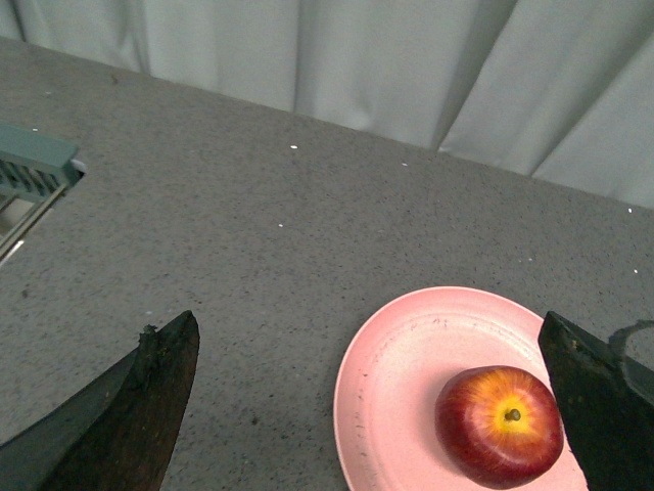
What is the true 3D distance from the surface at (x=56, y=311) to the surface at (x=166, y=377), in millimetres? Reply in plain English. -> The direct distance between the surface at (x=56, y=311) and the surface at (x=166, y=377) works out to 330 mm.
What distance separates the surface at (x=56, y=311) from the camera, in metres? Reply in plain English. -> The surface at (x=56, y=311) sits 0.344 m from the camera.
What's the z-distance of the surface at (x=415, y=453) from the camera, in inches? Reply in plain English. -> The camera is separated from the surface at (x=415, y=453) by 11.9 in.
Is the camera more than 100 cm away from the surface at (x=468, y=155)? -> nope
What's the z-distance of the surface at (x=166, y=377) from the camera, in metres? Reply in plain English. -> Measured from the camera, the surface at (x=166, y=377) is 0.081 m away.
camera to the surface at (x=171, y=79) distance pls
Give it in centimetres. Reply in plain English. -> The z-distance from the camera to the surface at (x=171, y=79) is 56.7 cm.
